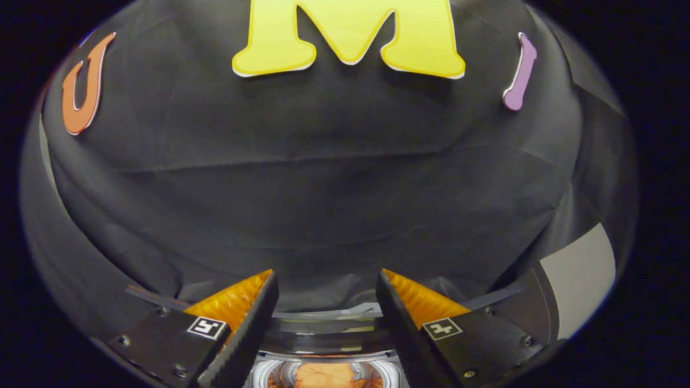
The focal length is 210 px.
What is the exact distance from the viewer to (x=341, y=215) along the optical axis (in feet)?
1.558

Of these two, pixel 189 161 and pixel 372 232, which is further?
pixel 372 232

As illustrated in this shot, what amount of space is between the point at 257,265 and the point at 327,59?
601 millimetres

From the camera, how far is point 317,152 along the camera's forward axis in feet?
1.174

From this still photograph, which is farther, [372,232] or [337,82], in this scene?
[372,232]

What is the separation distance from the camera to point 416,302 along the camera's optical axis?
10.4 cm

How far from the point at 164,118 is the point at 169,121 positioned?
1.4cm

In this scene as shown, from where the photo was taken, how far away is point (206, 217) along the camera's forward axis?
1.358ft

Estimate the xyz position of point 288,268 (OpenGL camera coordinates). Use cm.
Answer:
(-16.3, -25.2, -56.5)

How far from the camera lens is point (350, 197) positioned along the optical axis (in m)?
0.444

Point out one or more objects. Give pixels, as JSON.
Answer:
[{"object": "pale panel", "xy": [579, 278]}]

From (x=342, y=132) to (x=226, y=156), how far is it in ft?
0.695

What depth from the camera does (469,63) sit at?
261 mm

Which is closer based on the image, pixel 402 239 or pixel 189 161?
pixel 189 161

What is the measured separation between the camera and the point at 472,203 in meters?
0.539

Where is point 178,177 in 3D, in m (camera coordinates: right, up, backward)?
(-0.340, 0.039, -0.328)

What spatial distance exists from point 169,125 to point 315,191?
33.0 cm

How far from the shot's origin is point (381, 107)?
31.8 cm
